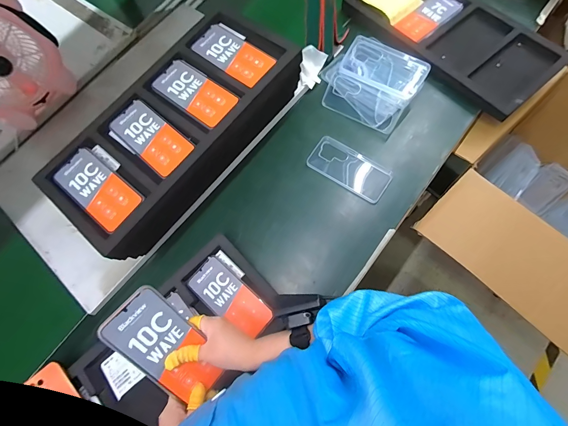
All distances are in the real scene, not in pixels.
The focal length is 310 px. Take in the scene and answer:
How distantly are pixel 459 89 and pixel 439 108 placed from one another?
68 millimetres

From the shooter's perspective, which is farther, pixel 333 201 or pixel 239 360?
pixel 333 201

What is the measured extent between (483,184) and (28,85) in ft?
3.59

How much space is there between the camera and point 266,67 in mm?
565

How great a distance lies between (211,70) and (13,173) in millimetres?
574

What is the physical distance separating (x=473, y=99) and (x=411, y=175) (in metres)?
0.23

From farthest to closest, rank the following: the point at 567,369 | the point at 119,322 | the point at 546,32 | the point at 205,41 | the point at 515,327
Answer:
the point at 567,369, the point at 515,327, the point at 546,32, the point at 205,41, the point at 119,322

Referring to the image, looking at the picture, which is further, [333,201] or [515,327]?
[515,327]

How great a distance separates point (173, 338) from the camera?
0.41 m

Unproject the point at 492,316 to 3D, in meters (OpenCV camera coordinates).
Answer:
(0.806, 0.400, 1.199)

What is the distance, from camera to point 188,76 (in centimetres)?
58.5

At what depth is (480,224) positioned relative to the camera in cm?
69.0

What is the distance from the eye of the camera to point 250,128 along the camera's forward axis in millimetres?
630

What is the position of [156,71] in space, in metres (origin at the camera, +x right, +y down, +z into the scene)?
(-0.242, -0.268, 0.589)

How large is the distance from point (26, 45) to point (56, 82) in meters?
0.09

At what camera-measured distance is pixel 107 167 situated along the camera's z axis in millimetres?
540

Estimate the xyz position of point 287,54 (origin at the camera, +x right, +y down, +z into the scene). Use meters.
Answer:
(0.006, -0.282, 0.555)

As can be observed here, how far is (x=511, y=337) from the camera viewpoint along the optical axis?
1.17m

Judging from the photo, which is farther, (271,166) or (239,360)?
(271,166)

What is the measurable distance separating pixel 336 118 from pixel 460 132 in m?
0.26

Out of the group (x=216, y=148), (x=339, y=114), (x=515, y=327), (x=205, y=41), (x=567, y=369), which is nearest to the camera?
(x=216, y=148)

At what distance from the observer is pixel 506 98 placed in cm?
65.2

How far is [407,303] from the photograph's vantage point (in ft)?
1.05
